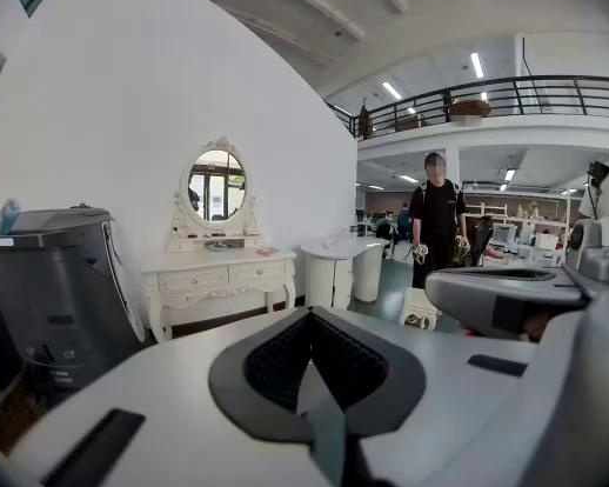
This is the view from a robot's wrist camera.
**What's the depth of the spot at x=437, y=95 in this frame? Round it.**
279 cm

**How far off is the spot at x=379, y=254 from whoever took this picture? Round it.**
194 cm

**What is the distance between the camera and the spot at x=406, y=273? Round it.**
301 cm

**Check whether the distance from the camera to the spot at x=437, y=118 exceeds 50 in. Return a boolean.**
True

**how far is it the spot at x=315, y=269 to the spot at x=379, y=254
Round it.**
90 cm

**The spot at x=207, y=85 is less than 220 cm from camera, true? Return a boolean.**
True

